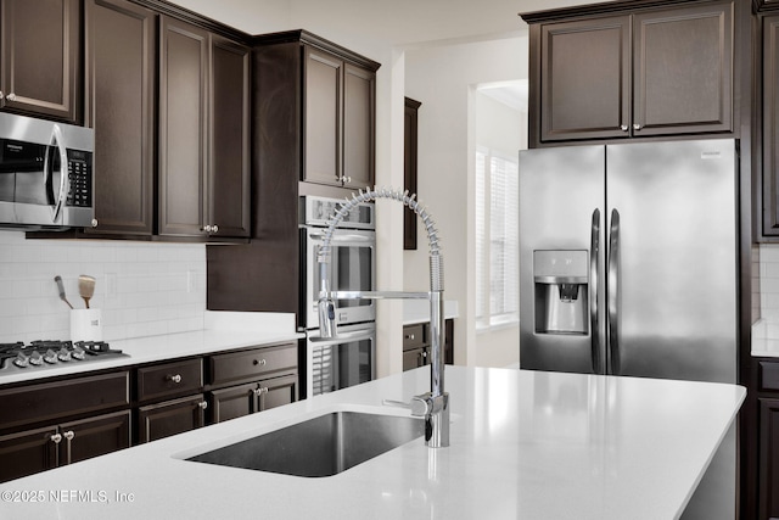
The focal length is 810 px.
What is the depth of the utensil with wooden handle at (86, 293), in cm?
372.5
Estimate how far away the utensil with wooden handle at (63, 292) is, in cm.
366.8
